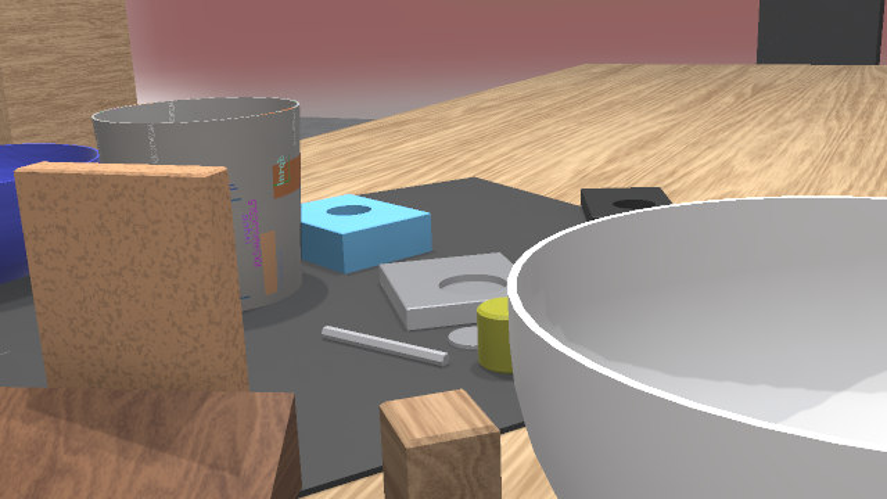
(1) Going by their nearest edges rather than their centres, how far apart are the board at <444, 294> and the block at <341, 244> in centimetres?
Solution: 2.5
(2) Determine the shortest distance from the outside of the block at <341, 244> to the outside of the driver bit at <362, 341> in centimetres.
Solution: 8.7
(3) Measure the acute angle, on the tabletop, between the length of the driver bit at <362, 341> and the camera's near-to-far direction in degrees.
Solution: 54
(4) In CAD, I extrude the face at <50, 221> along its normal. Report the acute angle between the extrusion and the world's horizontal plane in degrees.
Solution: 0
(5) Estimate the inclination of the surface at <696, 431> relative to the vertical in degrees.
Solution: 1
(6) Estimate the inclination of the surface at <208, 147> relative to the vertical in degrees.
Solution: 3
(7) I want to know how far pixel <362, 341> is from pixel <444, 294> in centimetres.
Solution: 4.9
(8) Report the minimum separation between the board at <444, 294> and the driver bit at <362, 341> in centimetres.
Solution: 2.0
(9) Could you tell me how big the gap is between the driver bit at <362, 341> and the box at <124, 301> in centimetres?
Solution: 8.8
